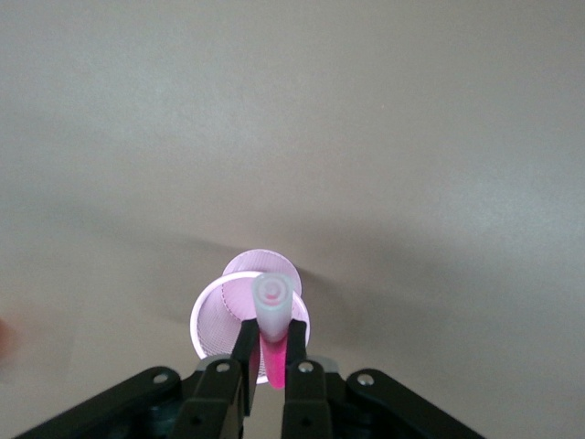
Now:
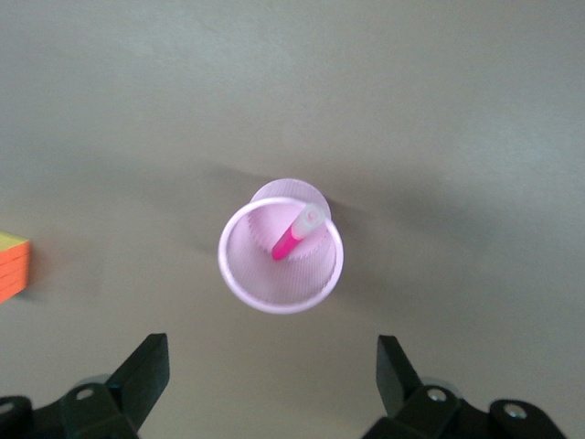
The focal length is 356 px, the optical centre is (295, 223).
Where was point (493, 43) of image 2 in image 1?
[437, 127]
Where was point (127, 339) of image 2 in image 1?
hidden
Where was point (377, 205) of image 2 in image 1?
[345, 272]
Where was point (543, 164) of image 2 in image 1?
[493, 230]
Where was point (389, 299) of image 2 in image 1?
[363, 364]
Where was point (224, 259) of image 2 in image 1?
[195, 333]
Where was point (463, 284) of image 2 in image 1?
[433, 346]
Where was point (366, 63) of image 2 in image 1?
[327, 145]
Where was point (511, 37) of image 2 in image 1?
[452, 122]
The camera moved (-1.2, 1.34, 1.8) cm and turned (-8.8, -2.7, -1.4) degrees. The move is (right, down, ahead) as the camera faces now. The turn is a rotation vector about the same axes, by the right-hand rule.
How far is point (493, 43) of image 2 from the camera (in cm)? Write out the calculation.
Same point in image 1: (437, 127)
Lens distortion: small
Corrected for the turn = (437, 127) rotated by (8.8, 2.7, 1.4) degrees = (469, 67)
Disparity in x = 469 - 493 = -24 px
Pixels from centre = 469 - 295 = 174 px
Depth = (focal length * move right - pixels from centre * move ahead) / disparity = (356 * (-1.2) - 174 * 1.8) / (-24) = (-427.2 - 313.2) / (-24) = -740.4 / (-24) = 30.8 cm
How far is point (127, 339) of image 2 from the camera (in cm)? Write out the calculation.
Same point in image 1: hidden, so can't triangulate
Depth: about 40.0 cm
